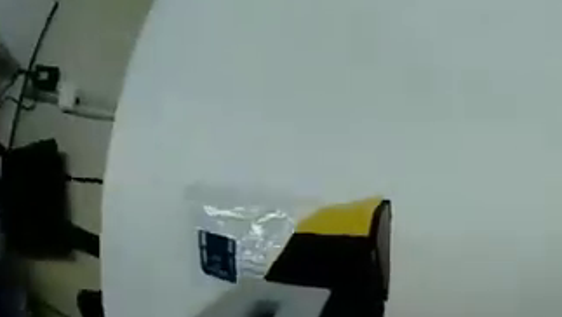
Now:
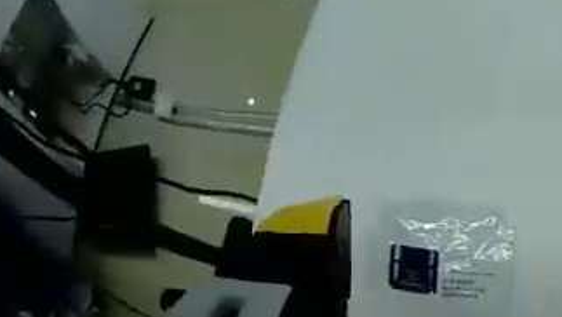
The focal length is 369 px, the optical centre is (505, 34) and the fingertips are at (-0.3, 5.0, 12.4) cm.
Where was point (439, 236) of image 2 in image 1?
[235, 224]
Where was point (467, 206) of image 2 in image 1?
[276, 196]
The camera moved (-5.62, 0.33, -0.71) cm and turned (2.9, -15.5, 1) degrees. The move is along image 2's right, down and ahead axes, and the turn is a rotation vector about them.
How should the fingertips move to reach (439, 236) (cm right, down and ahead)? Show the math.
Match in image 1: (235, 224)
Lens distortion: too large to triangulate
Estimated depth ≈ 15.1 cm
Right of the camera ≈ -3.1 cm
Down from the camera ≈ 9.4 cm
From the fingertips = (right, down, depth) - fingertips = (-3.1, 9.4, 15.1) - (-0.3, 5.0, 12.4) = (-2.8, 4.4, 2.7) cm
Would closing now pinch that exact spot? no
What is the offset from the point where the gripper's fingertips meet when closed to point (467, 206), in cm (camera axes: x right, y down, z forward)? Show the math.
Match in image 1: (276, 196)
Lens distortion: too large to triangulate
Estimated depth ≈ 16.3 cm
Right of the camera ≈ -1.8 cm
Down from the camera ≈ 8.3 cm
From the fingertips = (right, down, depth) - fingertips = (-1.8, 8.3, 16.3) - (-0.3, 5.0, 12.4) = (-1.5, 3.3, 3.9) cm
Would closing now pinch that exact spot? no
